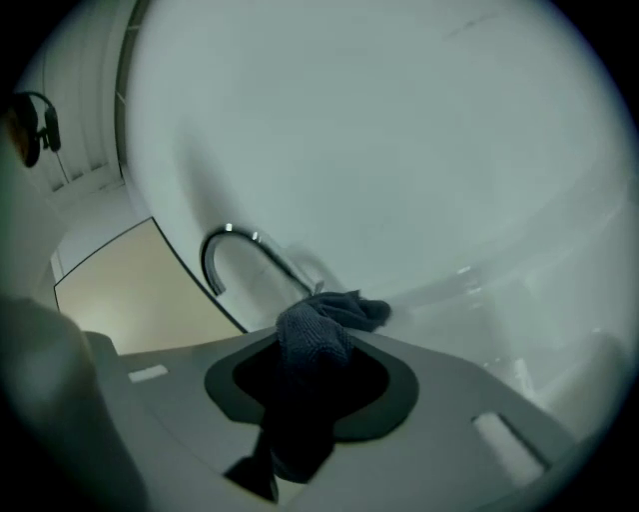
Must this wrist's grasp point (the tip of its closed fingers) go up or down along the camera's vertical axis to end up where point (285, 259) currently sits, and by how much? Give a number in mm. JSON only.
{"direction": "up", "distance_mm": 44}

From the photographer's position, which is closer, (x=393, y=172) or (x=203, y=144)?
(x=393, y=172)

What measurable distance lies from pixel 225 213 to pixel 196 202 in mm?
149

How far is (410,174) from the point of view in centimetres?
13.5

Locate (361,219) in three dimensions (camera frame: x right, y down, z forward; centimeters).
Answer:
(5.8, -4.1, 18.6)

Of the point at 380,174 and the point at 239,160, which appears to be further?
the point at 239,160

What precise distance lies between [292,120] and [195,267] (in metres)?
0.822

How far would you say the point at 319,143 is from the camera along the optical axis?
159 mm

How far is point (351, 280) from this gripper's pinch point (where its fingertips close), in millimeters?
150

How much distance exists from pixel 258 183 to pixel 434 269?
294 millimetres

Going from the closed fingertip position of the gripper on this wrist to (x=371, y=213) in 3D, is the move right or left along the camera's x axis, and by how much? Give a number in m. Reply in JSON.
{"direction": "right", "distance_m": 0.075}

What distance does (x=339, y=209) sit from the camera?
0.193 metres

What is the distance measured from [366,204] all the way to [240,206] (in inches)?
9.47

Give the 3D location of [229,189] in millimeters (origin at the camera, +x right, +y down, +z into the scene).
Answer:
(-178, -126, 267)

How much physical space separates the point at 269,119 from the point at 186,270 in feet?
3.304

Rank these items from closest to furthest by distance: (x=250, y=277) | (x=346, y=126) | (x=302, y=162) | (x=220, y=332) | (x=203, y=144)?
(x=346, y=126)
(x=302, y=162)
(x=203, y=144)
(x=250, y=277)
(x=220, y=332)

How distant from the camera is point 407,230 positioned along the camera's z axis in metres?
0.165

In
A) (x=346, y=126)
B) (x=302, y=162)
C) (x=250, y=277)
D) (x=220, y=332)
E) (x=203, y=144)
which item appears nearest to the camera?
(x=346, y=126)

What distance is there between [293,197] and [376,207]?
119mm

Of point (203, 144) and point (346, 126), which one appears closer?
point (346, 126)

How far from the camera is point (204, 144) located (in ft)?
0.766

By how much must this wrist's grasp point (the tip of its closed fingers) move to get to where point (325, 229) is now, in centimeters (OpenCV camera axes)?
(2.0, -8.6, 11.1)

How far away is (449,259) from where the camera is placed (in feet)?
0.499

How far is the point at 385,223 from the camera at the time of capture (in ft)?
0.570

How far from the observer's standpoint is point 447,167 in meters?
0.113

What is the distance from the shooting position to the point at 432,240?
155 millimetres

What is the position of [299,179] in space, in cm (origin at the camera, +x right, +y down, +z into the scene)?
(-2.4, -10.0, 19.5)
